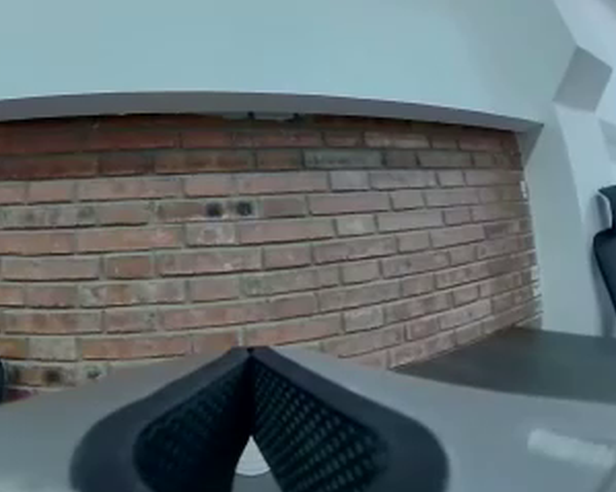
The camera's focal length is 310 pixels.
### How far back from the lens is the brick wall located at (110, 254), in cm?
57.2

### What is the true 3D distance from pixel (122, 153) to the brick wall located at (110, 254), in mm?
228

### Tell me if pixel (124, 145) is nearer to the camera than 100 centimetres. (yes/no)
yes

